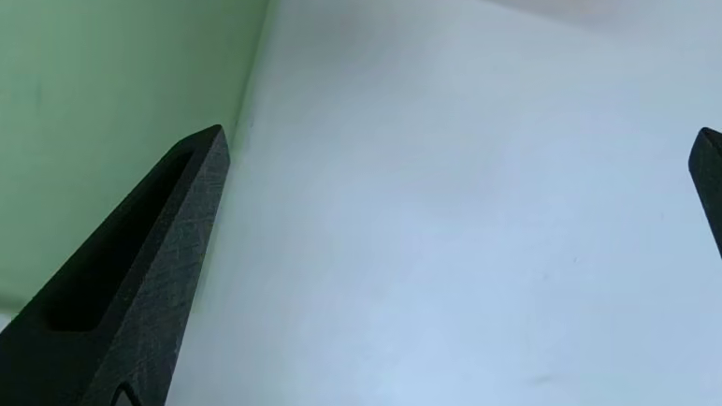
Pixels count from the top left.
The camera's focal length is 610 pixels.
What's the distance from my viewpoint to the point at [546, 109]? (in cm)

34.8 centimeters.

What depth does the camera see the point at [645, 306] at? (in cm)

35.3 centimeters.

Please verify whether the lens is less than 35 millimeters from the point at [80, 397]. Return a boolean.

False

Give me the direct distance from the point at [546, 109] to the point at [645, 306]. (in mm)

132 millimeters.

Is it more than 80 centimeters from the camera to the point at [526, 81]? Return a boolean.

False

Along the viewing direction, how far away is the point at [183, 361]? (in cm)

33.9 centimeters.

